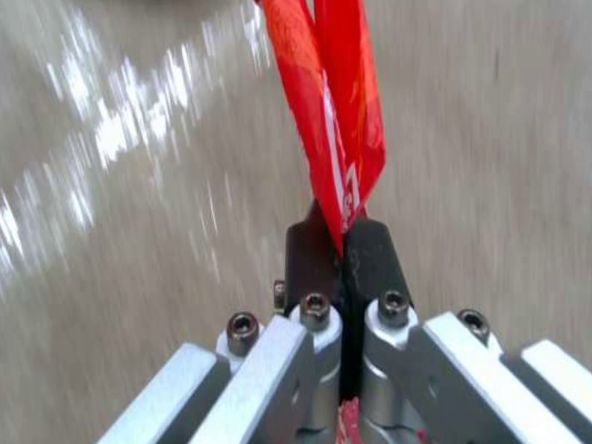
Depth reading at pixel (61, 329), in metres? 0.18 metres
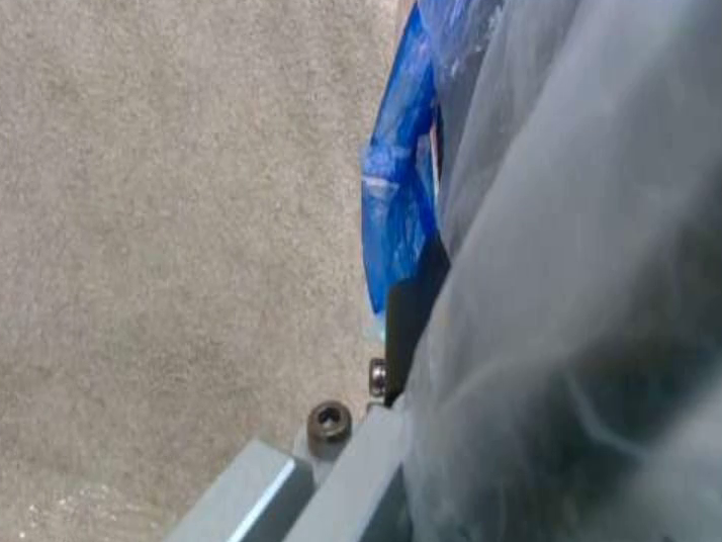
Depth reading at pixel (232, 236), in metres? 0.43 metres
